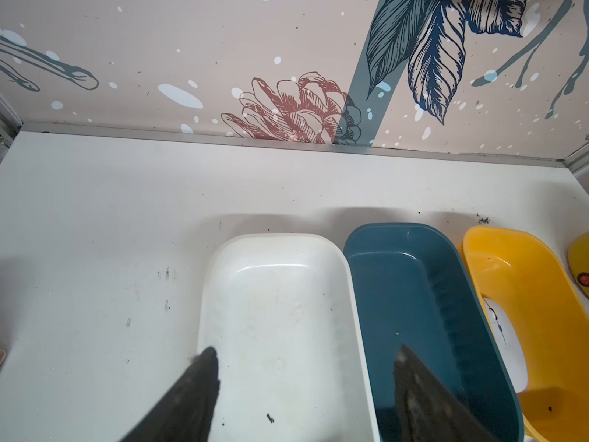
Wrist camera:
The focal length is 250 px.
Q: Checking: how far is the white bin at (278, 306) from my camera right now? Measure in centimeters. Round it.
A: 32 centimeters
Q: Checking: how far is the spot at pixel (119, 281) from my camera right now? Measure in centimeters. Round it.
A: 31 centimeters
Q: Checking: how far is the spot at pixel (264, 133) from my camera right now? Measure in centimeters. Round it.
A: 48 centimeters
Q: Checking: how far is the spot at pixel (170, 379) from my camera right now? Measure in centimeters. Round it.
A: 28 centimeters
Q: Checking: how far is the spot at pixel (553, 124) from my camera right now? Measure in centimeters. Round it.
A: 53 centimeters
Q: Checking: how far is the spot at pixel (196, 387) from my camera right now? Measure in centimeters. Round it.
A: 8 centimeters
